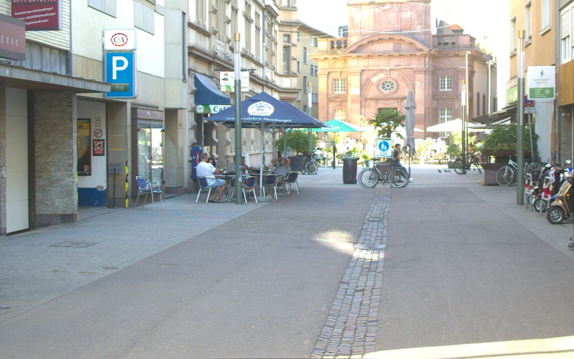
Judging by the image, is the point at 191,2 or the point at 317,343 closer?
the point at 317,343

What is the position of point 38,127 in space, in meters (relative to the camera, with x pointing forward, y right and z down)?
(19.83, -4.78, -0.93)

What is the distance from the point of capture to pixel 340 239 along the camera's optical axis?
58.7 feet

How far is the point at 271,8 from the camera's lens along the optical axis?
50.2 m

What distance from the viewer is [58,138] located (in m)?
20.0

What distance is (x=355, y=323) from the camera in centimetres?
949

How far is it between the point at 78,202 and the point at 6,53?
246 inches

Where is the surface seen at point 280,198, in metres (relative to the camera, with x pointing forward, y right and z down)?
(28.90, -0.13, 0.64)

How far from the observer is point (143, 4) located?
83.3 feet

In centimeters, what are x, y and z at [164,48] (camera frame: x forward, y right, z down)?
(2762, -325, -340)

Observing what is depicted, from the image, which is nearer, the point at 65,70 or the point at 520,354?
the point at 520,354

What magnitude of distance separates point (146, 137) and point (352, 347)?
17398mm

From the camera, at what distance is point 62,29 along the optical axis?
651 inches

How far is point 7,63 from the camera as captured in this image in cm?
1660

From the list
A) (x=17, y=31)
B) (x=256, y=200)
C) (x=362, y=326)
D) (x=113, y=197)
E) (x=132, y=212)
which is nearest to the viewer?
(x=362, y=326)

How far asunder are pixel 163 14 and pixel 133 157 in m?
4.83

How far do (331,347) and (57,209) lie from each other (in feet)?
41.7

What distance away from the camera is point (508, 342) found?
830 centimetres

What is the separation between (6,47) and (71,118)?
565 cm

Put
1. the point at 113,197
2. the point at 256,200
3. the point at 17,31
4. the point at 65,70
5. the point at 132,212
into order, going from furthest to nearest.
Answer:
1. the point at 256,200
2. the point at 113,197
3. the point at 132,212
4. the point at 65,70
5. the point at 17,31

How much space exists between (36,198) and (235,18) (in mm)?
20071

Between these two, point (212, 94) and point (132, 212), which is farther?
point (212, 94)

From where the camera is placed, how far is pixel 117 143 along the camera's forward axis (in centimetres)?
2476
